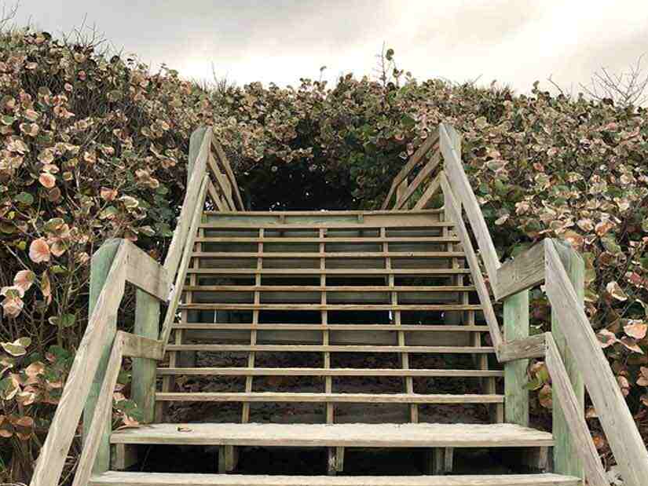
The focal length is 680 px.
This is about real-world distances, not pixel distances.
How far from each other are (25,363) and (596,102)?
26.1 feet

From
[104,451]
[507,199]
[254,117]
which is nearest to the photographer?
[104,451]

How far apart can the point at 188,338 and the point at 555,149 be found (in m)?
3.80

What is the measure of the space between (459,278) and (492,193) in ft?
2.86

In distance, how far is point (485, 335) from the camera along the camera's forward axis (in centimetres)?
469

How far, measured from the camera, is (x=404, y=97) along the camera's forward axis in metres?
8.74

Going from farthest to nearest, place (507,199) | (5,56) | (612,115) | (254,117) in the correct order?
(254,117) > (612,115) > (5,56) > (507,199)

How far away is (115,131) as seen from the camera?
6.01 meters

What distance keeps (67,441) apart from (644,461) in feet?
6.94

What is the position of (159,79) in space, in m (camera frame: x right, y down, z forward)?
(-1.86, -1.85, 7.68)

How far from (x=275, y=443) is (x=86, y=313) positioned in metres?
1.99

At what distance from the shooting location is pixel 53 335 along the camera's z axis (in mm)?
4308

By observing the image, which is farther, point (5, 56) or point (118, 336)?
point (5, 56)

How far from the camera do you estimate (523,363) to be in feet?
12.8

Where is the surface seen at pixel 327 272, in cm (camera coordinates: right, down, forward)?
(3, 24, 530)

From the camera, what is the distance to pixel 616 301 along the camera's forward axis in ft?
15.6

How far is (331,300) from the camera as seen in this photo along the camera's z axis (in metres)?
5.81

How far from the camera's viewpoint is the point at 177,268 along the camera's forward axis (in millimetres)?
4419

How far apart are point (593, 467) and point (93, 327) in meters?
2.12

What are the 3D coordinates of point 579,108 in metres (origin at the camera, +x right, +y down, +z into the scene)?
(3.18, -1.67, 8.58)

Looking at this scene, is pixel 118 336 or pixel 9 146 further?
pixel 9 146

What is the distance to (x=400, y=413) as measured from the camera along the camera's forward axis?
4539 millimetres
